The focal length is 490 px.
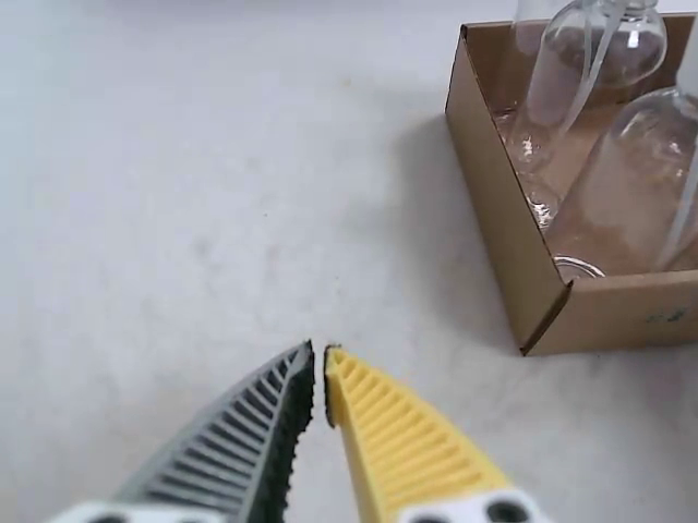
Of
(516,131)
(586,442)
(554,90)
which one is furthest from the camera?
(516,131)

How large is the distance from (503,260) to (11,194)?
23.4 centimetres

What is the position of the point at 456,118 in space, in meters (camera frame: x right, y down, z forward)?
(0.055, -0.075, 0.255)

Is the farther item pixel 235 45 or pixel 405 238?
pixel 235 45

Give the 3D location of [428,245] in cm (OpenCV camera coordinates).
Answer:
(3.5, -0.8, 22.3)

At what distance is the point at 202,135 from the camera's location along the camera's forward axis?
26.9 cm

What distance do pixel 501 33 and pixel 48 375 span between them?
247 millimetres

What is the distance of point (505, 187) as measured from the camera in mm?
193

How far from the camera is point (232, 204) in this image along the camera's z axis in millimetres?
238

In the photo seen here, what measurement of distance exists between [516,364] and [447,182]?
98 mm

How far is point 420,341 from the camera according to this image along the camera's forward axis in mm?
197

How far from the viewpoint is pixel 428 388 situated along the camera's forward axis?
0.610 ft

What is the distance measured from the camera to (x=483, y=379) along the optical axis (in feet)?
0.616

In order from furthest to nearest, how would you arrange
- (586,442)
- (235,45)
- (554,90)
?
(235,45) → (554,90) → (586,442)

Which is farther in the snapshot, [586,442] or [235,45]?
[235,45]

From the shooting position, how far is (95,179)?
0.247 m

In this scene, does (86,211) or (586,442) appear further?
(86,211)

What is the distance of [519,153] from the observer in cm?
24.8

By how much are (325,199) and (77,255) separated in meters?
0.114

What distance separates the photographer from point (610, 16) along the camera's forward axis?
0.574ft

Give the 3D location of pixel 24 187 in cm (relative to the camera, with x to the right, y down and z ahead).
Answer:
(-16.1, -3.7, 24.3)

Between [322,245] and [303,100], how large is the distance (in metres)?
0.107

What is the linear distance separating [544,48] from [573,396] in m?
0.142
